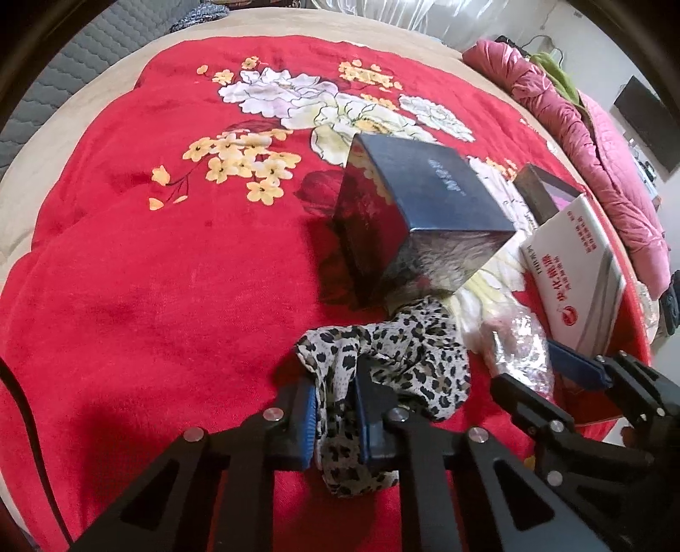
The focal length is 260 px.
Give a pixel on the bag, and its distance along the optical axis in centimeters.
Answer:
[519, 348], 12.4 centimeters

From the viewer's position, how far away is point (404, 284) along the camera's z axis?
13.5cm

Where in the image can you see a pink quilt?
(595, 140)

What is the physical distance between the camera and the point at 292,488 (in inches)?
3.74

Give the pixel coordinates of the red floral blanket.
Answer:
(170, 255)

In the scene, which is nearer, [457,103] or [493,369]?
[493,369]

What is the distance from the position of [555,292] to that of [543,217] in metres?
0.122

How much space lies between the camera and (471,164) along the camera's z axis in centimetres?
22.7

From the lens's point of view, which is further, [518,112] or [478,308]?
[518,112]

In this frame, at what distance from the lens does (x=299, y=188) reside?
167 mm

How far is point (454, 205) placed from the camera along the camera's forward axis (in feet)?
0.353

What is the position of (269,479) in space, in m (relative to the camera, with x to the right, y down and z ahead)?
(-0.019, 0.050, 0.057)

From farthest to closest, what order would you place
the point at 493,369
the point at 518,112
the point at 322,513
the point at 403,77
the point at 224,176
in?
the point at 518,112 → the point at 403,77 → the point at 224,176 → the point at 493,369 → the point at 322,513

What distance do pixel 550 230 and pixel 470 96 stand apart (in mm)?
423

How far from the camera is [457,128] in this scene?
0.901ft

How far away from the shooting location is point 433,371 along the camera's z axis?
0.375 feet

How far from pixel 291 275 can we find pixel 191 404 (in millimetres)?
85

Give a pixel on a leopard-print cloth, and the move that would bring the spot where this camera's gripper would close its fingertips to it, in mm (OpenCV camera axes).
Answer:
(395,361), offset (28, -4, -11)

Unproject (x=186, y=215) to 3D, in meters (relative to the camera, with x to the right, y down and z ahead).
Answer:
(-0.095, -0.052, 0.140)

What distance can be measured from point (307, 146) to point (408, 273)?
13.8 centimetres

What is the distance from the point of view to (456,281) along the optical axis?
15.2 cm
